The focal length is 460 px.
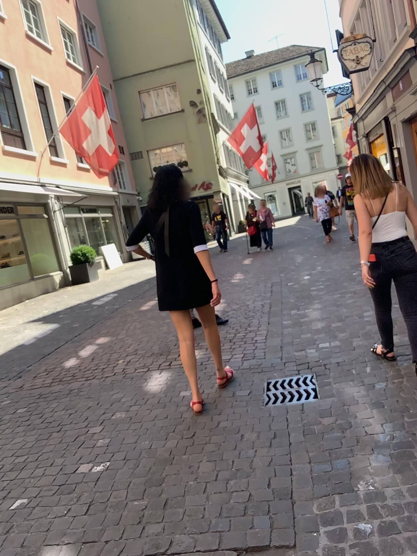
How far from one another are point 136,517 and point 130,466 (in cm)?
46

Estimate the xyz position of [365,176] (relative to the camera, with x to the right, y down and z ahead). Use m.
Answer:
(1.04, -0.67, 3.12)

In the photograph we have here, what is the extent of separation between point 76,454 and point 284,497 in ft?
4.54

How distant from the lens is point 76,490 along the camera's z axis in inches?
96.3

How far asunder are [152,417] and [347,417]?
1324mm

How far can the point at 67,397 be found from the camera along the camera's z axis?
393 centimetres

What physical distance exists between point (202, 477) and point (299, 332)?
2.55 m

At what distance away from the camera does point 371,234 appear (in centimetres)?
312

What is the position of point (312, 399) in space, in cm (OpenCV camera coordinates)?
(69, 82, 311)

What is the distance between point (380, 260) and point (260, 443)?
141cm

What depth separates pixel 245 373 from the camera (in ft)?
12.5

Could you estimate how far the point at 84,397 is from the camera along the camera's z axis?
3863 millimetres

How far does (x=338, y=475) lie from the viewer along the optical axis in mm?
2191

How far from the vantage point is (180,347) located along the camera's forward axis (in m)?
3.22

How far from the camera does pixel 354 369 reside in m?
3.44

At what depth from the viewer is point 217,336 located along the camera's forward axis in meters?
3.64

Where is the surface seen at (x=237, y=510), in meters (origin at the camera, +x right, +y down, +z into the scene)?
(0.12, 1.05, 2.08)

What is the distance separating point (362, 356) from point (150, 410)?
5.58 ft
